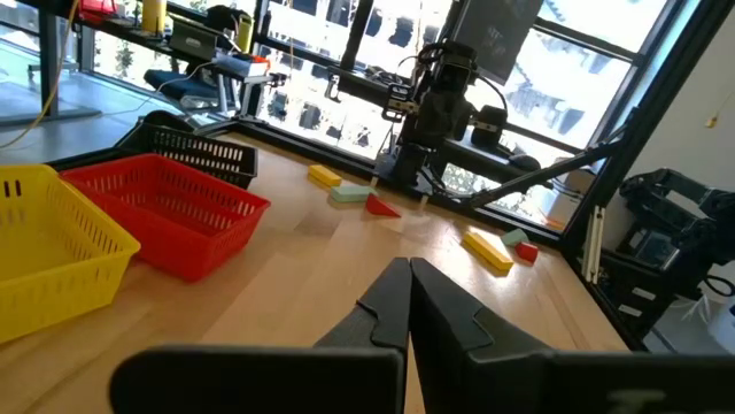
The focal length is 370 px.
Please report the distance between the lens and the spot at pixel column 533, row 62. 335.9 centimetres.
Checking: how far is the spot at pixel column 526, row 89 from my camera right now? 344.0 centimetres.
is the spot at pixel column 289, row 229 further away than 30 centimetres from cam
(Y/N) Y.
